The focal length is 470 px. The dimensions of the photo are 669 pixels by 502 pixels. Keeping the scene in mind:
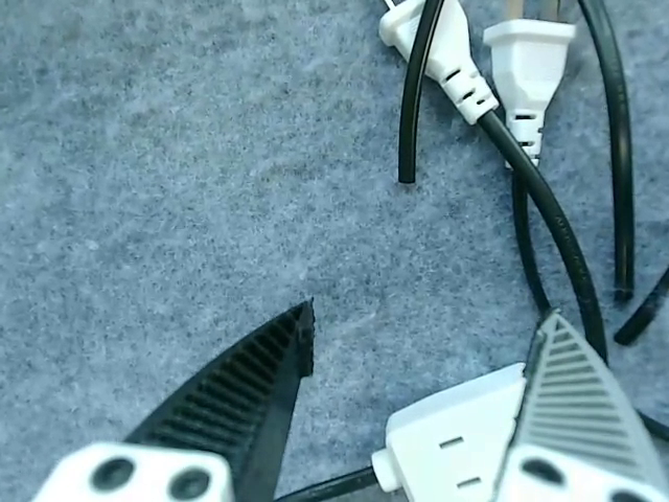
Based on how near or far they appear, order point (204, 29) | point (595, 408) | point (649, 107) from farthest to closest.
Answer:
point (204, 29) → point (649, 107) → point (595, 408)

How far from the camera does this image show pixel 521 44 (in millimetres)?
129

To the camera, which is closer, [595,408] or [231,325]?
[595,408]

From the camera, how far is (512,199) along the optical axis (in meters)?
0.142

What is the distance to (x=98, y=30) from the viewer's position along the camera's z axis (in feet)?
0.527

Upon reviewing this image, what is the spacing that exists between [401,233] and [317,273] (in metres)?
0.030

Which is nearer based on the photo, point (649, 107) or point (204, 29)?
point (649, 107)

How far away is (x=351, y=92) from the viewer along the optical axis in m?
0.148

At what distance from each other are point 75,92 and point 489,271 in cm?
15.1

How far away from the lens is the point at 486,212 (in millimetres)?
145

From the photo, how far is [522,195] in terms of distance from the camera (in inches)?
5.45

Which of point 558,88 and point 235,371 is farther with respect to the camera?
point 558,88

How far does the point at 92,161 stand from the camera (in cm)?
16.5

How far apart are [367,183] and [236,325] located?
65 millimetres

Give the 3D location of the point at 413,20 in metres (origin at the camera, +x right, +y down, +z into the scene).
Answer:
(0.023, -0.067, 0.136)

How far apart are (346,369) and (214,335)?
0.046 meters

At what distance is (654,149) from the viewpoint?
13.5 centimetres

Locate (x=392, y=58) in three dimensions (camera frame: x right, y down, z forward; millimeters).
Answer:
(18, -60, 146)

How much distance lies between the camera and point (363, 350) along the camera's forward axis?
6.05 inches

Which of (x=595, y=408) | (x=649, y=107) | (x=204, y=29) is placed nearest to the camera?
(x=595, y=408)

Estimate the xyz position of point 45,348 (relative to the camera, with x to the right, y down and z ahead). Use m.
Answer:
(-0.106, 0.035, 0.174)

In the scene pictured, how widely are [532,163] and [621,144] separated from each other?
0.072 ft
